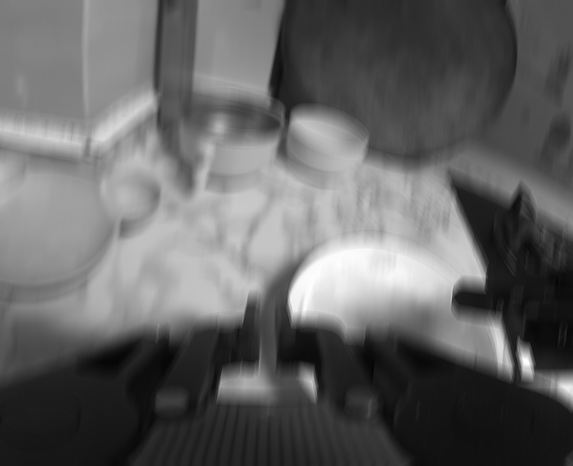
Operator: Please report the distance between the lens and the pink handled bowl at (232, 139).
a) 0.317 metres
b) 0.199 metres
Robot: a)
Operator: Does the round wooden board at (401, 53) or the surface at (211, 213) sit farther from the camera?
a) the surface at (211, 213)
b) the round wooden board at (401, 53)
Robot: b)
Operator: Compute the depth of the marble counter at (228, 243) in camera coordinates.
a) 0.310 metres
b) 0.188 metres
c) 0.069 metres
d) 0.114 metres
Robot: a)
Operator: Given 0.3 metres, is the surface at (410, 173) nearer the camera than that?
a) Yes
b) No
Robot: b)
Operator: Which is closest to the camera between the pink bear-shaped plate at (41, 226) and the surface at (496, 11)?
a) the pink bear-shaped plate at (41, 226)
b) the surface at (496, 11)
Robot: a)
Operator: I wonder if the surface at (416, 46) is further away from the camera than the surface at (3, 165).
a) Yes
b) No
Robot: a)
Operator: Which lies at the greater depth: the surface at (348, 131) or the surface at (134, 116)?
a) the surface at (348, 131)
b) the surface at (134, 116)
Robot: a)
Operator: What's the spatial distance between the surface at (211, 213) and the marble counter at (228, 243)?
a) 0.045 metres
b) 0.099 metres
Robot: a)
